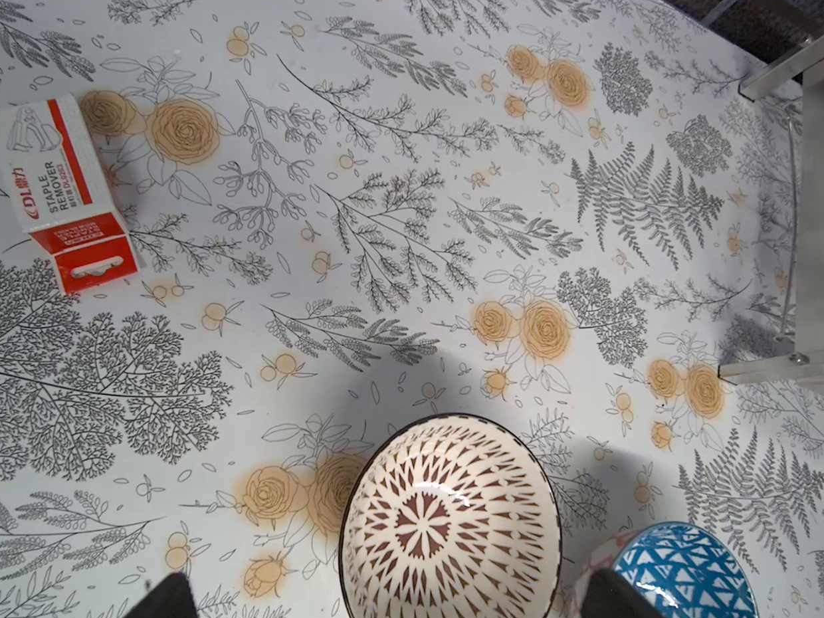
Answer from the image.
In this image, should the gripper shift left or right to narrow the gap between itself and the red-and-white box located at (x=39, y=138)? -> left
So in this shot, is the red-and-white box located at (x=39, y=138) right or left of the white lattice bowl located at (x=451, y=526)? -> left
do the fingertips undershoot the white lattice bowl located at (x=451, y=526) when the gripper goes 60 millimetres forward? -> yes
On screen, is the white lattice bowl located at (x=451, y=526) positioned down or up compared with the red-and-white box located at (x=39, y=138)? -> down
